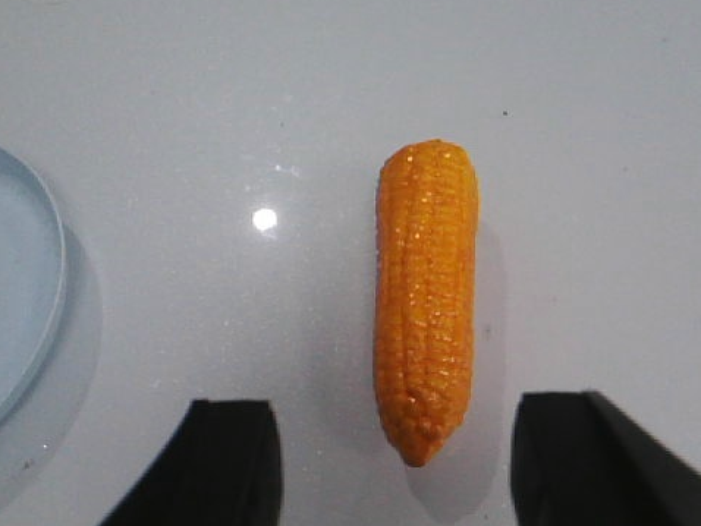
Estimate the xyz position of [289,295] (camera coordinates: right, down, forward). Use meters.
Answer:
(-0.027, 0.015, 0.327)

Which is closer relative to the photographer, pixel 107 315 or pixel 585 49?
pixel 107 315

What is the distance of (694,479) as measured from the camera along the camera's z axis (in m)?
0.086

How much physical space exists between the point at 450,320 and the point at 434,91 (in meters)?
0.153

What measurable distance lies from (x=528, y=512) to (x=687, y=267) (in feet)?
0.794

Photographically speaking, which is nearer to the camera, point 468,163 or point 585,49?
point 468,163

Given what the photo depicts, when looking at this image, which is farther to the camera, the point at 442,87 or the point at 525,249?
the point at 442,87

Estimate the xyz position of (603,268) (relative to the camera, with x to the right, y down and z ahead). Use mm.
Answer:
(111, 3, 315)

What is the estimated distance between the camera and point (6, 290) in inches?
13.55

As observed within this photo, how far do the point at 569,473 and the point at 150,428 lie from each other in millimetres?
243

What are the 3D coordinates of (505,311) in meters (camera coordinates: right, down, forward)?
(0.067, 0.021, 0.311)

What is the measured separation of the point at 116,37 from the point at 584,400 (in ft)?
1.227

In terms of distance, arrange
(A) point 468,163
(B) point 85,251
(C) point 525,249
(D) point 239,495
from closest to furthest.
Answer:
(D) point 239,495 → (A) point 468,163 → (C) point 525,249 → (B) point 85,251

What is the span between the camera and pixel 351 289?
32.5 cm

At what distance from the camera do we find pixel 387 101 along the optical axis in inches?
14.55

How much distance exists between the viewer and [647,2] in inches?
14.97

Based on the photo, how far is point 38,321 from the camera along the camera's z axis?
1.100 ft

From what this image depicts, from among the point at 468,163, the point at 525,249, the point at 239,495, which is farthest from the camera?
the point at 525,249

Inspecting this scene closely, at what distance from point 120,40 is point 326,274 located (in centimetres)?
19.2

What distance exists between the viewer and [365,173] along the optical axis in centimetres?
35.1

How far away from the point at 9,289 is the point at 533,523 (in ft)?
1.003

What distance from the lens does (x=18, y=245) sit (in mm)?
355

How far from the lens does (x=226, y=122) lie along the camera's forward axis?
0.375m
